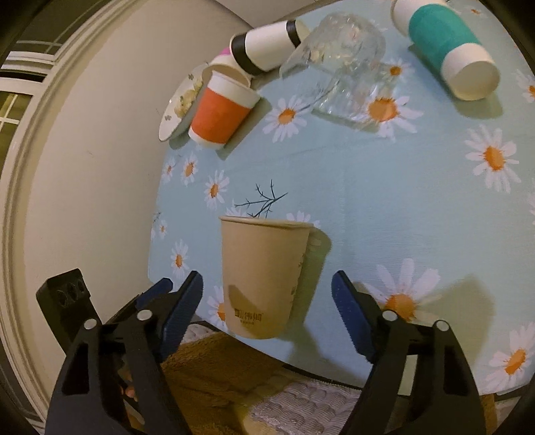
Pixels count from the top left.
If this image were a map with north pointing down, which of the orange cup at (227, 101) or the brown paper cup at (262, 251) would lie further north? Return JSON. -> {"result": "the brown paper cup"}
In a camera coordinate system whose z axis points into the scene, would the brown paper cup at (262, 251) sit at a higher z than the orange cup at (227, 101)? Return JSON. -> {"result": "no"}
